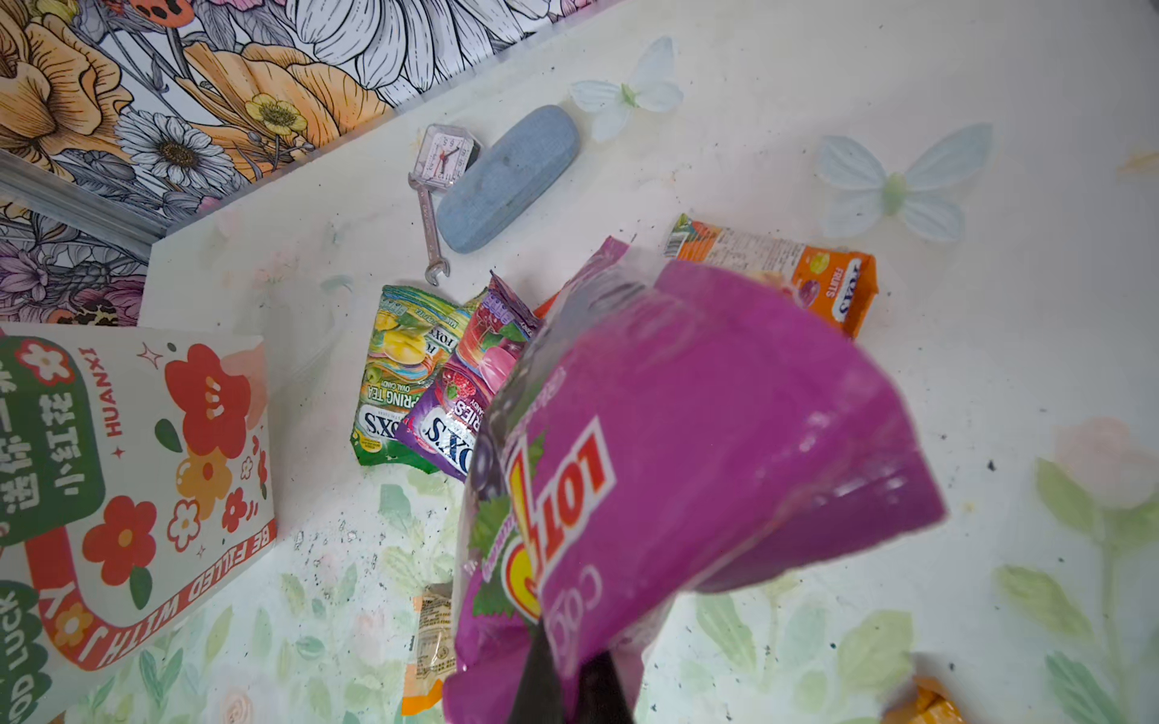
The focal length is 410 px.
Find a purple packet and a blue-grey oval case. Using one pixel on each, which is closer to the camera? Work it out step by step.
Purple packet: pixel (436, 431), depth ≈ 33.7 cm
Blue-grey oval case: pixel (529, 157), depth ≈ 37.2 cm
Comparison: 33.7 < 37.2
Answer: purple packet
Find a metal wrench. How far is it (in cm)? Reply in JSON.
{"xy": [440, 265], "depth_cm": 42.0}
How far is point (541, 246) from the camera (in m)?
0.388
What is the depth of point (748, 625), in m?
0.266
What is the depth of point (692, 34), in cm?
38.0
